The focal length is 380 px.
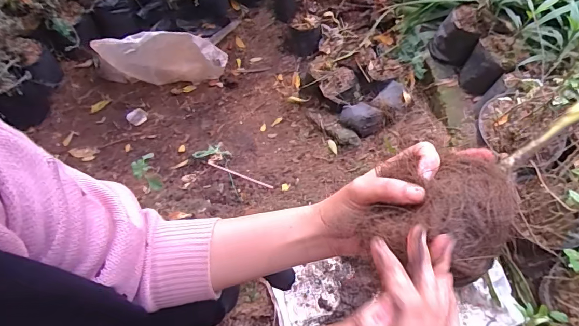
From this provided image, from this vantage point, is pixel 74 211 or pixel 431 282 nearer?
pixel 431 282

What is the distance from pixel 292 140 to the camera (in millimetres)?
1255

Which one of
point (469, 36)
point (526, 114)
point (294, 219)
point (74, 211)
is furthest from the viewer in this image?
point (469, 36)

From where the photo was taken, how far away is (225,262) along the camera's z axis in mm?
360

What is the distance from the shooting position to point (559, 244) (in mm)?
766

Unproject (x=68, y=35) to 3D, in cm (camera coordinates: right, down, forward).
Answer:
(-74.6, -43.1, 129.4)

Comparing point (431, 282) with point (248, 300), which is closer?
point (431, 282)

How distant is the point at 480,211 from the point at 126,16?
147.9 centimetres

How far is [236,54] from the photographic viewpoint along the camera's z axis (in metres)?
1.501

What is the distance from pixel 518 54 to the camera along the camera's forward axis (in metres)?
1.014

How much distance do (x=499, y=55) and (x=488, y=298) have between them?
63.2 cm

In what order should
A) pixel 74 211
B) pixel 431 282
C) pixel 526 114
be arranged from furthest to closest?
pixel 526 114 > pixel 74 211 > pixel 431 282

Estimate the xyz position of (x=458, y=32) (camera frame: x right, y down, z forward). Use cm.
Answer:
(47.3, -36.3, 106.9)

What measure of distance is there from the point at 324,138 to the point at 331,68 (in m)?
0.237

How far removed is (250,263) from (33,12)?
4.225 feet

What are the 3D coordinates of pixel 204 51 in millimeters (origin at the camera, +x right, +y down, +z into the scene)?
(-295, -384, 1323)

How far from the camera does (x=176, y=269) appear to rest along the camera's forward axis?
0.355 meters

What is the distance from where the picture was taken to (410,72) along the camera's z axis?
3.906 feet

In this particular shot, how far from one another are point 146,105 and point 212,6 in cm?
45.6

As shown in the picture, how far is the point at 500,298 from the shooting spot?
2.654 feet

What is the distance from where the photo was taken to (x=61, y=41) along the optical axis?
1308mm

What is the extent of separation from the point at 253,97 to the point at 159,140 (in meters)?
0.365
